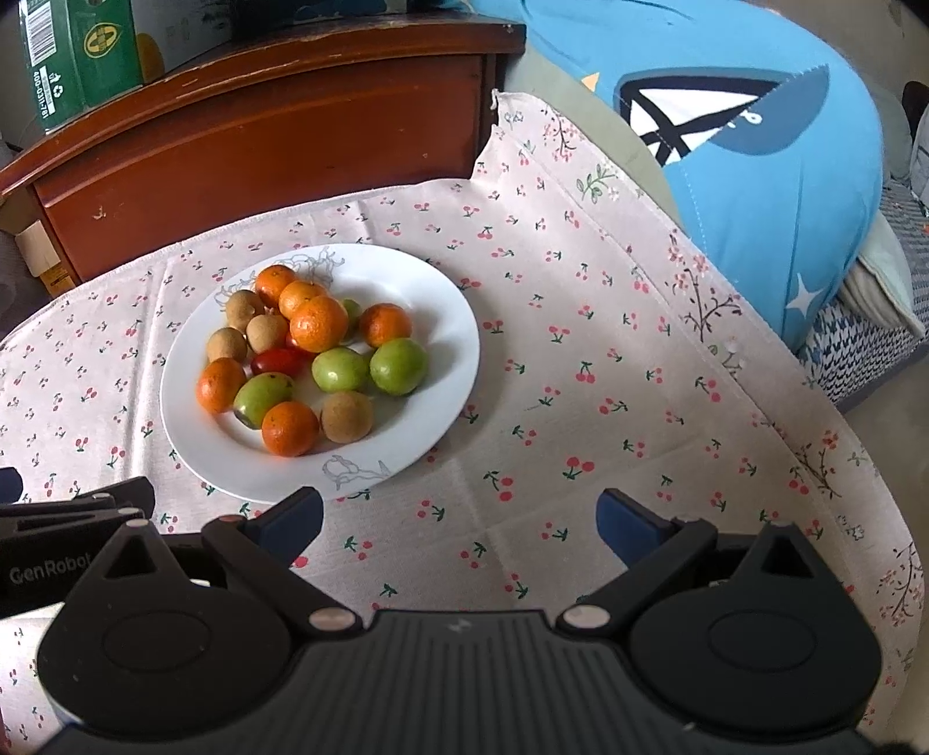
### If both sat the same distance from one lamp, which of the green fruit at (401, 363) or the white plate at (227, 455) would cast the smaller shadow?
The green fruit

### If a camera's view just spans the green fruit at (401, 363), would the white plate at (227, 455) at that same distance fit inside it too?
No

